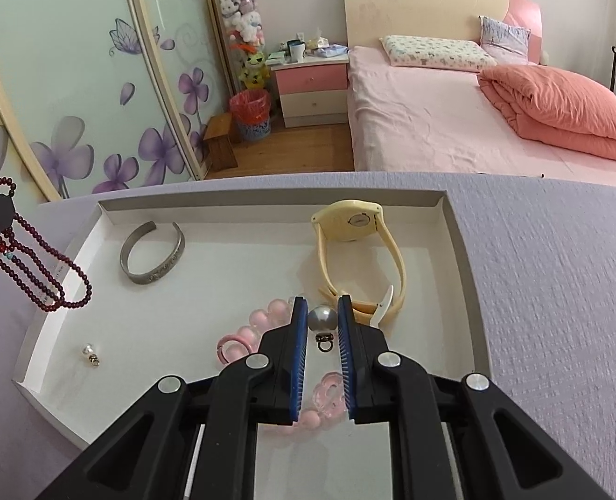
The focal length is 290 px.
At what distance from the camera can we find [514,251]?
183 mm

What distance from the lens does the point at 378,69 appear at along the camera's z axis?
4.080 ft

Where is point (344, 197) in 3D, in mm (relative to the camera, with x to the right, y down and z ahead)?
(26, -38, 202)

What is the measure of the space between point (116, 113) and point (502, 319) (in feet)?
4.180

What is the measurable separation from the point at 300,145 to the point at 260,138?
288 millimetres

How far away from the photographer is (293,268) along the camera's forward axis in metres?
0.200

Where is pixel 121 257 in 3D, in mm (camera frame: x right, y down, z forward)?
(-166, 9, 218)

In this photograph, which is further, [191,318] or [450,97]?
[450,97]

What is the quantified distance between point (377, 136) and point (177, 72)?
3.694 ft

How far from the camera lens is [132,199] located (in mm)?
234

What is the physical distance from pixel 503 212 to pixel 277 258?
0.641 feet

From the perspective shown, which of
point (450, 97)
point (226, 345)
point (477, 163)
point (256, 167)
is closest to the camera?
point (226, 345)

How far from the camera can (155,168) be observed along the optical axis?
1165mm

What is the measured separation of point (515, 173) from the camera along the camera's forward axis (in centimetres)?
66.8

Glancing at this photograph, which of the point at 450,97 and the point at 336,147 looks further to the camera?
the point at 336,147

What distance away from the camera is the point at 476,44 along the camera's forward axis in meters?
1.250

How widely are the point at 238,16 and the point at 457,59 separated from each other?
1.322m

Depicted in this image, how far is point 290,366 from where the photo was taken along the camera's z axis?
0.080 metres

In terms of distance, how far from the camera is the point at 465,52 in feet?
3.819

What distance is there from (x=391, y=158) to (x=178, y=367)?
0.753 meters

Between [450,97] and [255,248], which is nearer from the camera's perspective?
[255,248]

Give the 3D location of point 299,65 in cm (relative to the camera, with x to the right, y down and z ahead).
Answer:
(-6.1, -108.0, 144.9)

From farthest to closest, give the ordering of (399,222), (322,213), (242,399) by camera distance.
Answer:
1. (399,222)
2. (322,213)
3. (242,399)
